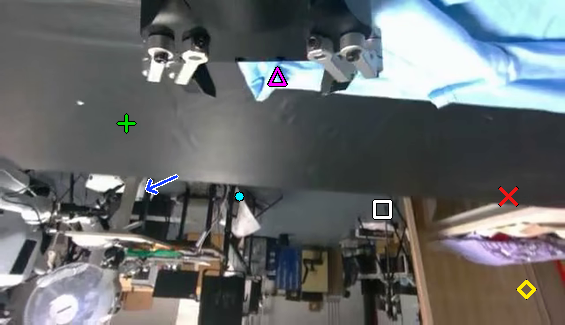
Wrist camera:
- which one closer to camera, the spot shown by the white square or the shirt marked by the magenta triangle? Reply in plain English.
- Of the spot shown by the white square and the shirt marked by the magenta triangle, the camera is closer to the shirt marked by the magenta triangle.
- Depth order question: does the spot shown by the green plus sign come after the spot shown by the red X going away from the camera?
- no
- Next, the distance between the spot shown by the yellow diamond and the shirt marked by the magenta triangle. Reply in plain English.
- The estimated distance from the shirt marked by the magenta triangle to the spot shown by the yellow diamond is 1607 millimeters.
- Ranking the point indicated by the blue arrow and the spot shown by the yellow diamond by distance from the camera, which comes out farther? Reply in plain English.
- Of the point indicated by the blue arrow and the spot shown by the yellow diamond, the more remote from the camera is the point indicated by the blue arrow.
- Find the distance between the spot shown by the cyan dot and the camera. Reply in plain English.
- The photo places the spot shown by the cyan dot at a depth of 3078 millimeters.
